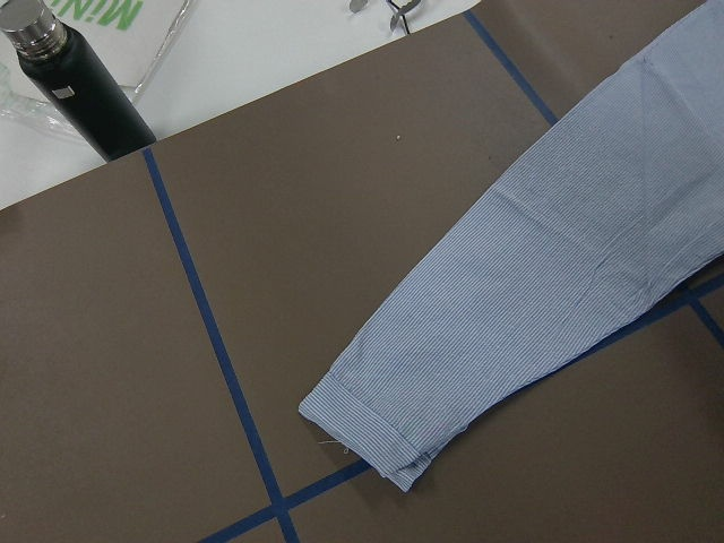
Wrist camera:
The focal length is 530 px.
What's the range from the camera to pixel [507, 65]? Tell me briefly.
It's 23.0 inches away.
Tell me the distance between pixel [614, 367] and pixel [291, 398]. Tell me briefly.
It comes to 11.1 inches.
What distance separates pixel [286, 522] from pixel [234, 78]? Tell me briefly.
About 23.0 inches, straight-line.
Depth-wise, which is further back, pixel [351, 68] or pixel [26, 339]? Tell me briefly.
It's pixel [351, 68].
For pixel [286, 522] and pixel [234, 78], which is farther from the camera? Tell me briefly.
Pixel [234, 78] is the farther one.
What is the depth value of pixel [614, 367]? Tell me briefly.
Its depth is about 17.9 inches.
